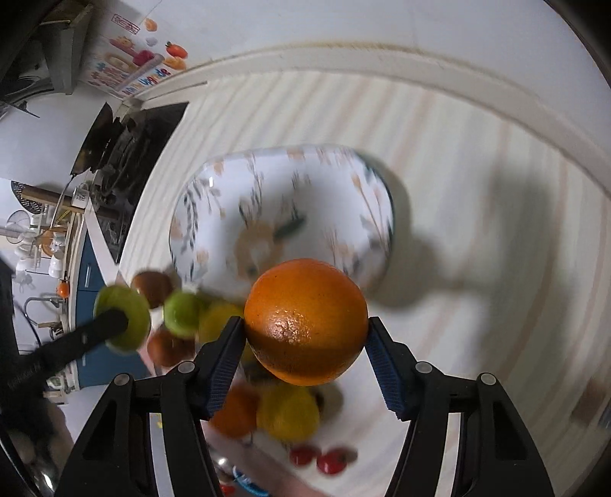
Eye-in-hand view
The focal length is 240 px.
| the orange seen at [304, 311] width across | 6.1 centimetres |
| farther from camera (the orange seen at [304, 311] vs the floral plate) | The floral plate |
| the black stove depth value | 37.5 centimetres |
